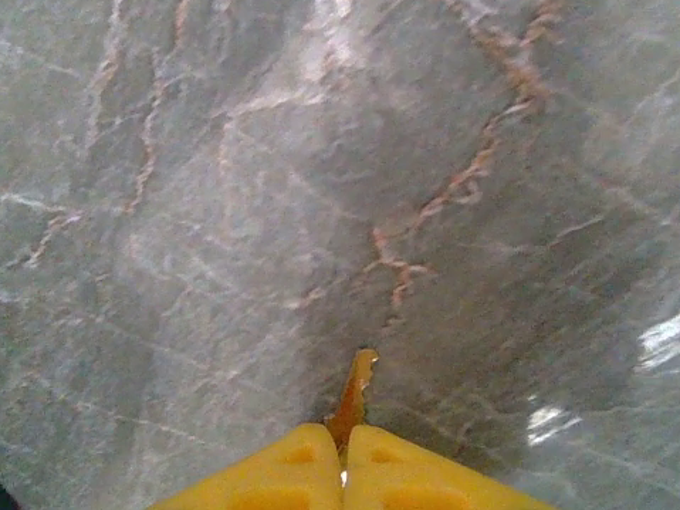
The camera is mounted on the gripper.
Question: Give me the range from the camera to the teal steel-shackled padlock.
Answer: The camera can't see the teal steel-shackled padlock from here.

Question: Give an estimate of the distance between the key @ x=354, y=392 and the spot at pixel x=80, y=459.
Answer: about 0.062m

